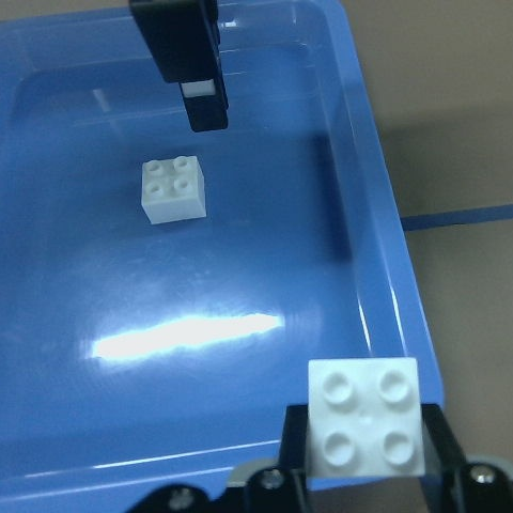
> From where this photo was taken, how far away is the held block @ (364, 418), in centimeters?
approximately 13.7cm
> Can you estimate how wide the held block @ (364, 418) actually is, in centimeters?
approximately 3.1cm
